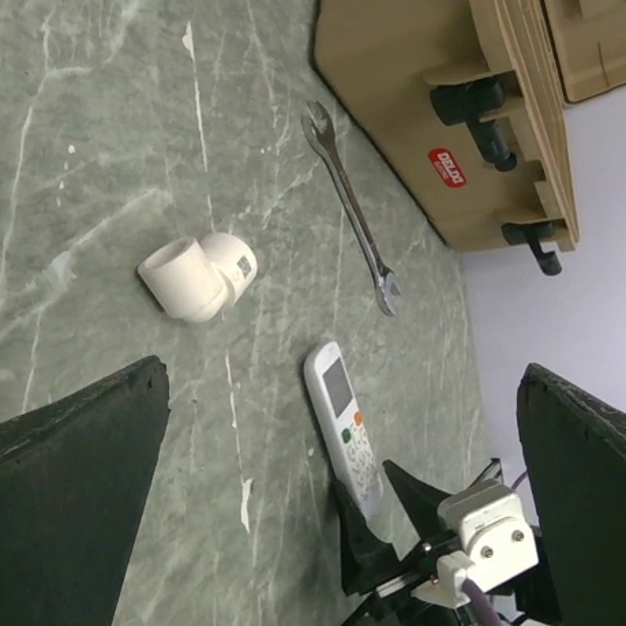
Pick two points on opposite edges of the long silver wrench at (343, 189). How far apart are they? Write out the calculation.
Physical size ≈ 22.7 cm
Endpoints: (308, 103), (395, 315)
Size in pixels = √((395 − 308)² + (315 − 103)²) = 229 px
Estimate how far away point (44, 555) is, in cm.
9.2
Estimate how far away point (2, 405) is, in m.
0.236
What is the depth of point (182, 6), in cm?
37.8
